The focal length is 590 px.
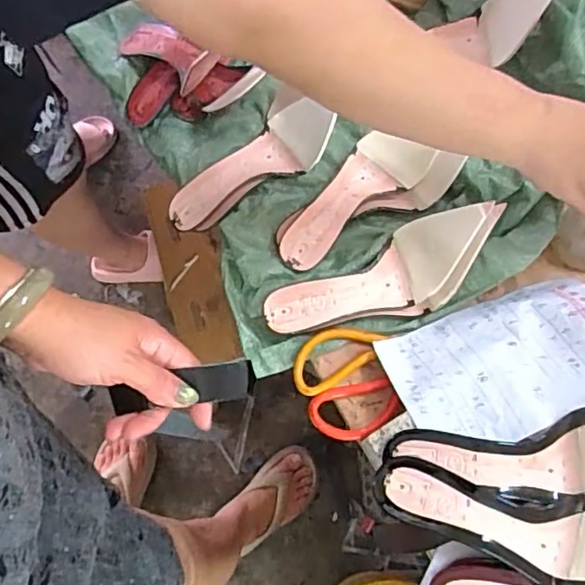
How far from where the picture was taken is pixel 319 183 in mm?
646

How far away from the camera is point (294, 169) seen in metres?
0.64

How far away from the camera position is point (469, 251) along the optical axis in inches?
21.88

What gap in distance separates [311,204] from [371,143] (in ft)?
0.32

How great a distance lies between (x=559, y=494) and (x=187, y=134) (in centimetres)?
52.6

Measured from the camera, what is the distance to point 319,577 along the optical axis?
1.16 metres

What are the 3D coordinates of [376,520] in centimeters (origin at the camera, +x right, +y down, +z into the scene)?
(17.2, 46.4, 120.2)

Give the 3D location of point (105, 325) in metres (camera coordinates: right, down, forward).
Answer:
(-0.123, 0.022, 0.388)

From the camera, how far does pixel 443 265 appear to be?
0.56 m

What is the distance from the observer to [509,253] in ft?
1.88

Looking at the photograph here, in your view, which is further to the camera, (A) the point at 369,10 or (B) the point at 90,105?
(B) the point at 90,105

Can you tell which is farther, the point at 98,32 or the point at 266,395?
the point at 266,395

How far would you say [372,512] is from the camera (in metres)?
1.19

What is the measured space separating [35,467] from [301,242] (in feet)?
1.14

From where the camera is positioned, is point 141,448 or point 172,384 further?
point 141,448

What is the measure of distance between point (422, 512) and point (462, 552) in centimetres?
5.4

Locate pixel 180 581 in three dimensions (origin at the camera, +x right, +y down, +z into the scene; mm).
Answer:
(-124, 321, 655)

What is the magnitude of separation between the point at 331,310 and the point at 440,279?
0.361 ft

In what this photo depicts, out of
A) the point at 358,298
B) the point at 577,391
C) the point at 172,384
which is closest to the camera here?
the point at 172,384

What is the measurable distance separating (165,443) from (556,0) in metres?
1.06

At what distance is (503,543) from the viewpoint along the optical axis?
0.46 m

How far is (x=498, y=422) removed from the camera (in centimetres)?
51.2

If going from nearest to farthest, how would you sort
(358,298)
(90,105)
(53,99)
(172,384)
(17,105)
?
(172,384), (358,298), (17,105), (53,99), (90,105)
